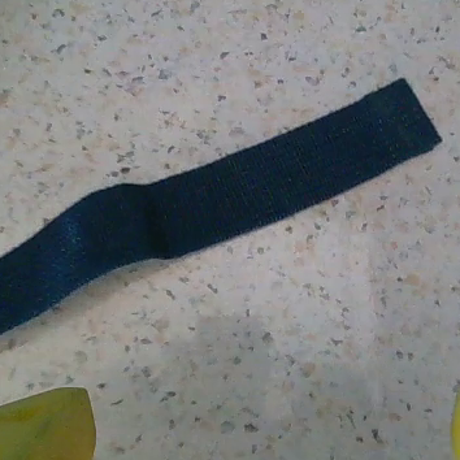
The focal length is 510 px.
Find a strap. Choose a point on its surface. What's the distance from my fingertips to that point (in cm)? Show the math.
Where the fingertips would meet: pixel (272, 415), depth ~ 9.3 cm
Strap: pixel (238, 187), depth ~ 15.4 cm
Ahead = object depth - fingertip depth = 15.4 - 9.3 = 6.1 cm
Right of the fingertips ~ -0.9 cm
Down from the fingertips ~ -4.6 cm
Distance = sqrt(ahead**2 + right**2 + down**2) = sqrt(6.1**2 + (-0.9)**2 + (-4.6)**2) = 7.7 cm
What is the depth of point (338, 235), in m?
0.154
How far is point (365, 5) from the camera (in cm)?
17.4
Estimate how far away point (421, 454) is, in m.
0.142
